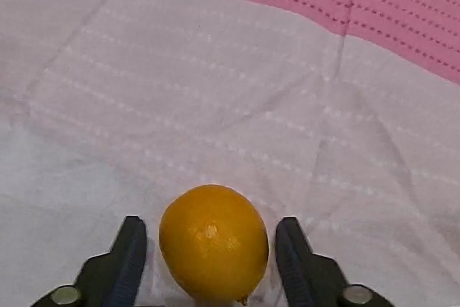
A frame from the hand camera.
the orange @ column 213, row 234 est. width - 1.4 in
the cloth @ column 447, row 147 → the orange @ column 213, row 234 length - 5.2 in
